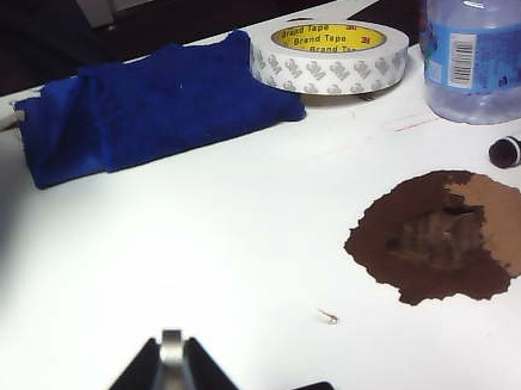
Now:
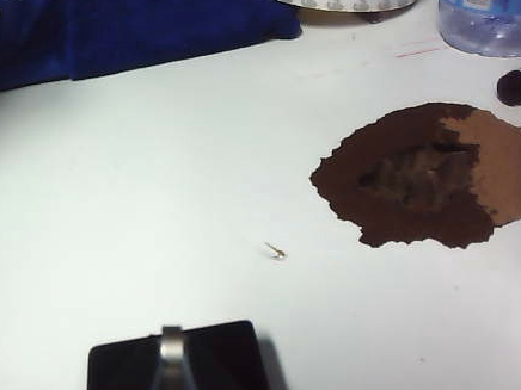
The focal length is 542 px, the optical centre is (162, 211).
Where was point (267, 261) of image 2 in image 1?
[322, 326]
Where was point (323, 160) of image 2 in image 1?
[352, 230]
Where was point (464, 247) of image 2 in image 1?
[488, 298]
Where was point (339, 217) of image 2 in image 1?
[378, 281]
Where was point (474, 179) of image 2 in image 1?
[485, 237]
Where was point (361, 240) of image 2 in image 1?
[400, 300]
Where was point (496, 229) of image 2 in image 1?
[512, 280]
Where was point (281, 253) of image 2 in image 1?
[333, 317]
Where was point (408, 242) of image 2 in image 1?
[441, 298]
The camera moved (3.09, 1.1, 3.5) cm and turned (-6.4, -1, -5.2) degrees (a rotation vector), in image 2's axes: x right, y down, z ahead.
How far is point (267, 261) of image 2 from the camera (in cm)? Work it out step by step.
In image 1: (322, 326)
Lens distortion: small
Without the rotation = (322, 326) rotated by (6.4, 1, 5.2) degrees = (321, 279)
Shift in x = 321 - 267 = 54 px
Pixels from centre = 321 - 162 = 159 px
Depth = (focal length * move right - pixels from centre * move ahead) / shift = (542 * 3.09 - 159 * 3.5) / 54 = (1674.78 - 556.5) / 54 = 1118.28 / 54 = 20.7 cm
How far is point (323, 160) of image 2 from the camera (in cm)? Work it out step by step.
In image 1: (352, 230)
Lens distortion: small
Without the rotation = (352, 230) rotated by (6.4, 1, 5.2) degrees = (363, 187)
Shift in x = 363 - 323 = 40 px
Pixels from centre = 363 - 162 = 201 px
Depth = (focal length * move right - pixels from centre * move ahead) / shift = (542 * 3.09 - 201 * 3.5) / 40 = (1674.78 - 703.5) / 40 = 971.28 / 40 = 24.3 cm
